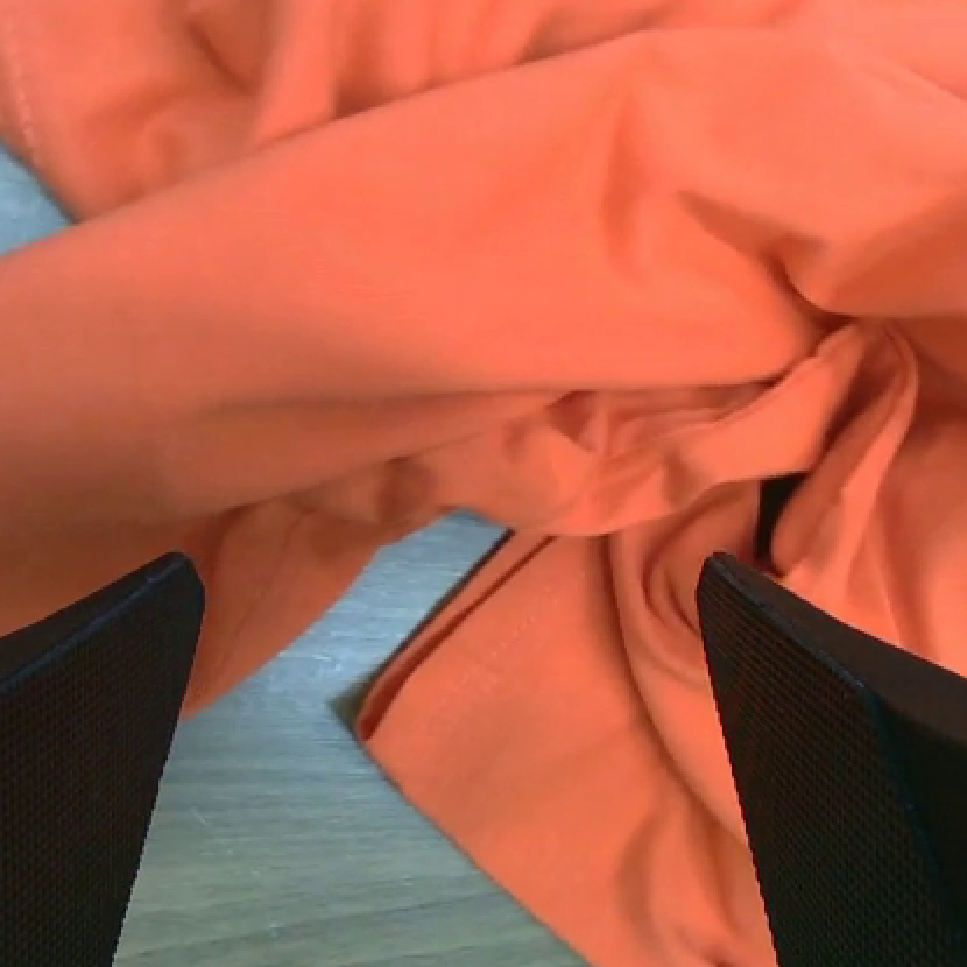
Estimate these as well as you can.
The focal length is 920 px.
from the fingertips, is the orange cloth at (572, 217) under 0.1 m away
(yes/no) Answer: Yes
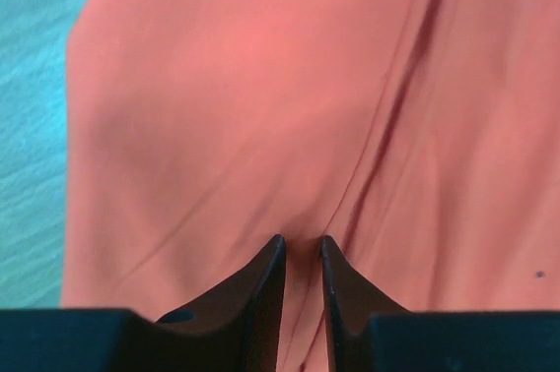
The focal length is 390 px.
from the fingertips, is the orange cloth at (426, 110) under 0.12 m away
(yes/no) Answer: Yes
